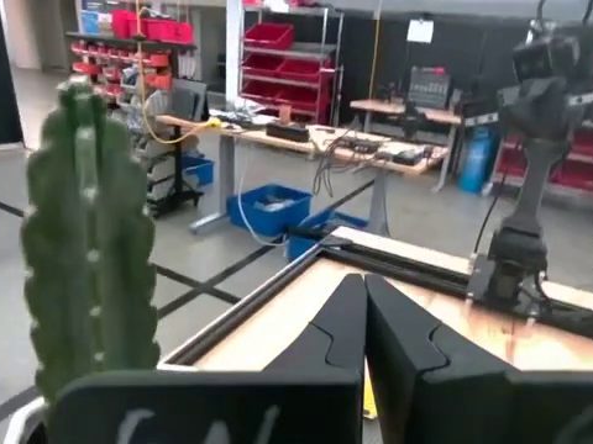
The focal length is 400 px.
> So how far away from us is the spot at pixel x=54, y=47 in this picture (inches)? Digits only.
204.3
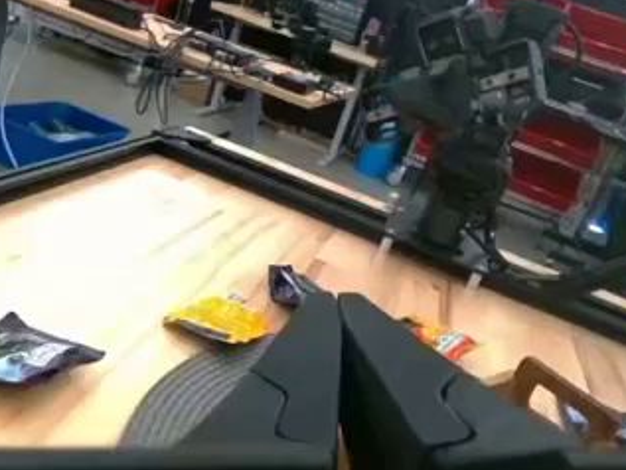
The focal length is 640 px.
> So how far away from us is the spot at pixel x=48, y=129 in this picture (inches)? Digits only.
115.2
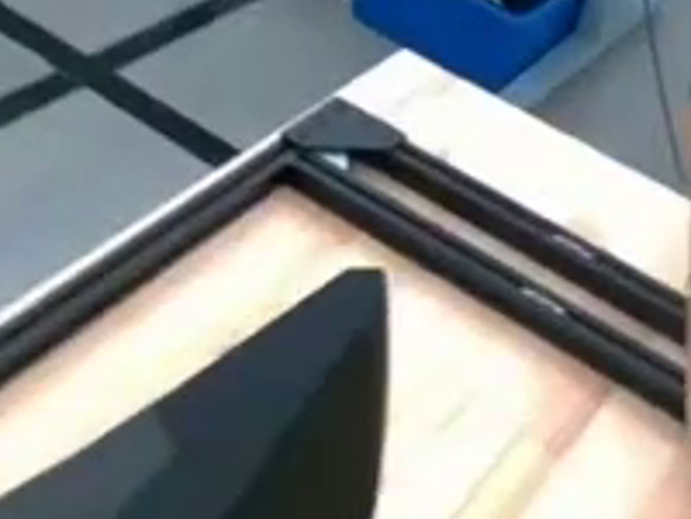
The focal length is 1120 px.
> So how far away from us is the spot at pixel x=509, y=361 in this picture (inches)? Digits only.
25.6
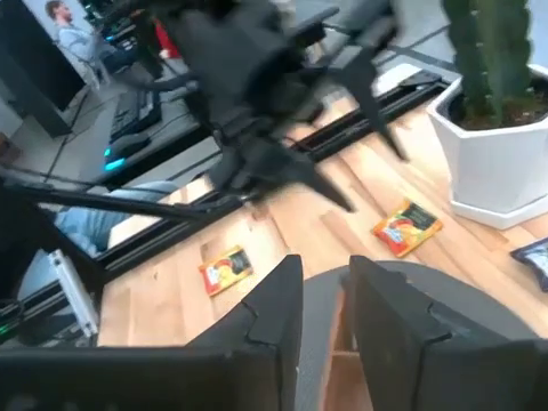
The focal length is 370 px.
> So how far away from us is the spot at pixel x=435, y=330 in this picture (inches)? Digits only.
2.4
